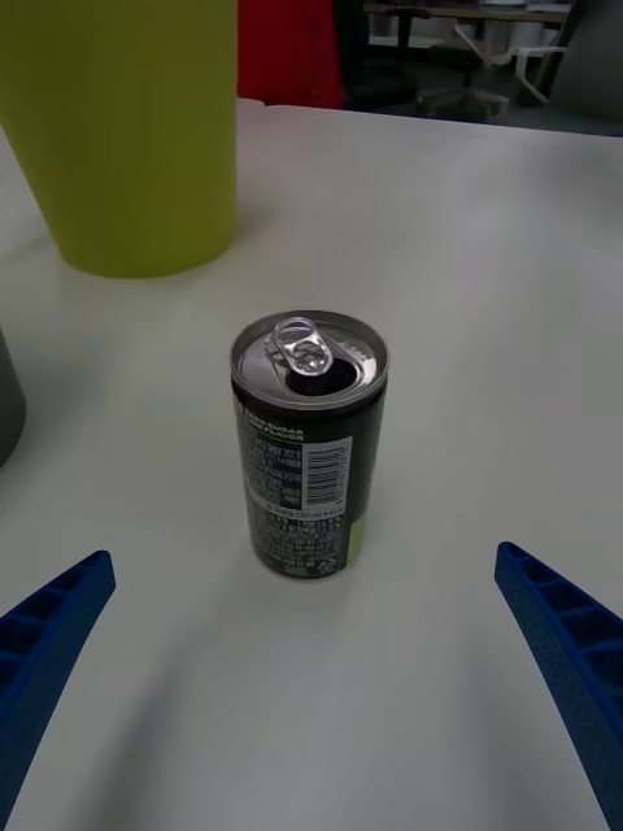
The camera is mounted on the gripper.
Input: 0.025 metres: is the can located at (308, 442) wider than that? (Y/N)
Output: Y
